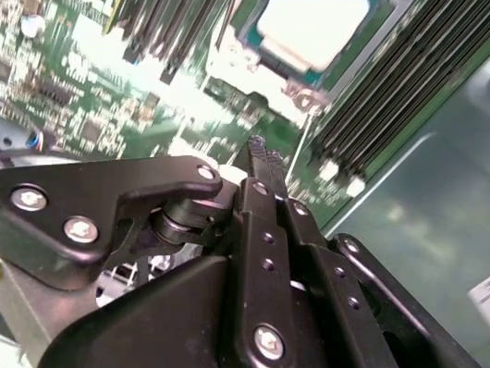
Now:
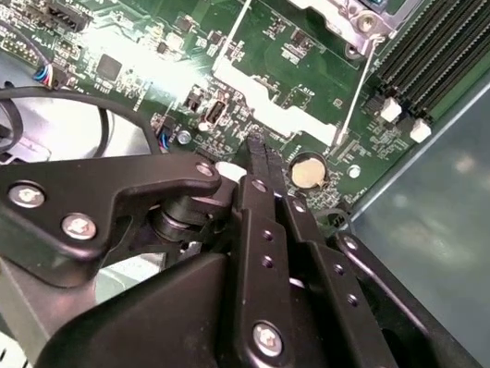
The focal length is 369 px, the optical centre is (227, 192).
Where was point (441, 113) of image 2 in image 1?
[375, 170]
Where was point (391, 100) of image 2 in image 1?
[329, 161]
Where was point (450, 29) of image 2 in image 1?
[377, 103]
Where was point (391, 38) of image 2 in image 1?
[328, 110]
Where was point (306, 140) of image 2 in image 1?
hidden
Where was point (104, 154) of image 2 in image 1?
hidden
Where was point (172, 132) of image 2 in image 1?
hidden
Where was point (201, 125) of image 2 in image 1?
hidden
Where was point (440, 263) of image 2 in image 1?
hidden
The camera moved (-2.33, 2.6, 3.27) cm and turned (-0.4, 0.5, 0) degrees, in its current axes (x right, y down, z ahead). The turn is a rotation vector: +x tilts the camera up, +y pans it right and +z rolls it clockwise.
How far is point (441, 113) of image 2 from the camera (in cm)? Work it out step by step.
Match in image 1: (375, 170)
Lens distortion: small
Without the rotation = (375, 170) rotated by (0.4, -0.5, 0) degrees = (371, 167)
Disparity in x = 371 - 441 = -70 px
Pixels from centre = 371 - 227 = 144 px
Depth = (focal length × move right - pixels from centre × move ahead) / disparity = (369 × (-2.33) - 144 × 3.27) / (-70) = (-859.77 - 470.88) / (-70) = -1330.65 / (-70) = 19.0 cm
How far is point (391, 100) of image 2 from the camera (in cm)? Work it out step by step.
Match in image 1: (329, 161)
Lens distortion: small
Without the rotation = (329, 161) rotated by (0.4, -0.5, 0) degrees = (326, 158)
Disparity in x = 326 - 391 = -65 px
Pixels from centre = 326 - 227 = 99 px
Depth = (focal length × move right - pixels from centre × move ahead) / disparity = (369 × (-2.33) - 99 × 3.27) / (-65) = (-859.77 - 323.73) / (-65) = -1183.5 / (-65) = 18.2 cm
